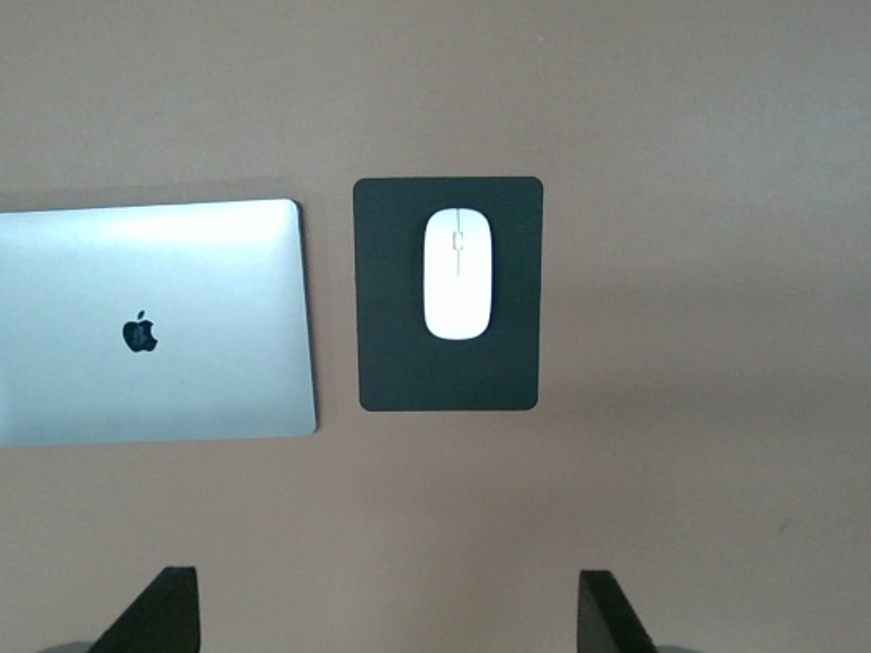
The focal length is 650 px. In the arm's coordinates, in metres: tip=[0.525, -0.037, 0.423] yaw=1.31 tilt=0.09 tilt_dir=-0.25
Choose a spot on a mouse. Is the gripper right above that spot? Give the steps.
Mouse: pixel (458, 274)
Going straight down, the gripper lands at: (416, 342)
Offset right in the image ≈ 0.038 m
Offset up in the image ≈ 0.062 m
Image right, in the arm's axes = (cos(yaw), sin(yaw)) = (cos(1.31), sin(1.31)) = (0.258, 0.966)
Image up, in the arm's axes = (-sin(yaw), cos(yaw)) = (-0.966, 0.258)
Move = offset right * image right + offset up * image up = 0.038 * (0.258, 0.966) + 0.062 * (-0.966, 0.258) = (-0.050, 0.053) m
Target = tip + move = (0.525, -0.037) + (-0.050, 0.053) = (0.475, 0.016) m
Distance to move = sqrt((-0.050)^2 + 0.053^2) = 0.073 m
Lined up (within 0.02 m)? 0.073 >= 0.02, so no
